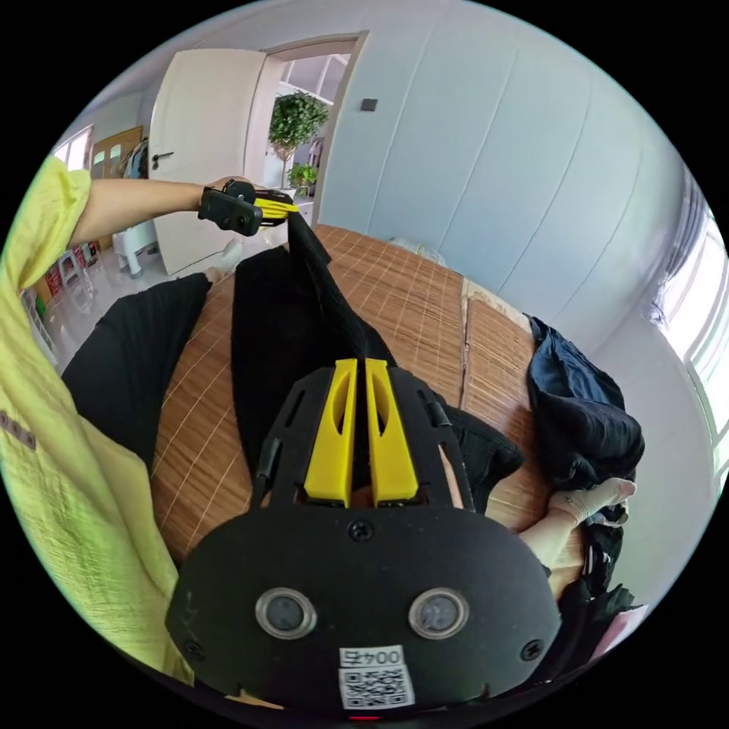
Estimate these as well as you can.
Q1. Checking: how far is the surface at x=419, y=224 from my camera right now? Reply in plain English.
A1. 1.233 metres or so.

Q2. Out of the surface at x=536, y=274 and the surface at x=474, y=380, which one is the farther away? Reply in plain English.
A2. The surface at x=536, y=274 sits farther back.

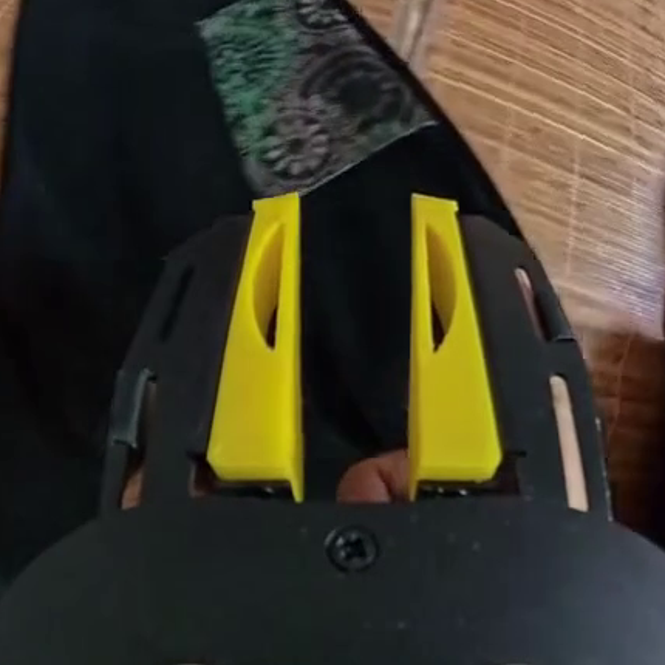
Q3. Checking: how far is the surface at x=617, y=248 from my camera right now? Reply in plain English.
A3. 0.301 metres or so.

